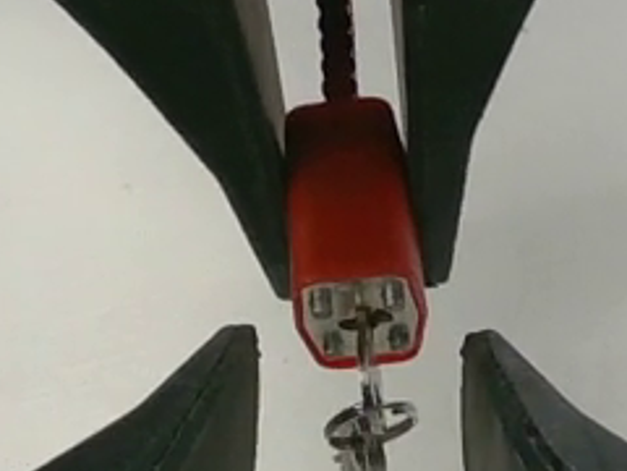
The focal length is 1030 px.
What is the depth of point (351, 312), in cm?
14.8
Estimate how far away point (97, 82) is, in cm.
44.0
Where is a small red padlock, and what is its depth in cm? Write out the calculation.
Pixel: (359, 268)
Edges: (340, 100), (361, 325)
Span in the image = √((361 - 340)² + (325 - 100)²) = 226 px
Physical span ≈ 3.4 cm
Depth = focal length · physical span / span in the image = 1030 · 3.4 / 226 = 15.5 cm
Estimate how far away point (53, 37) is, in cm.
45.3
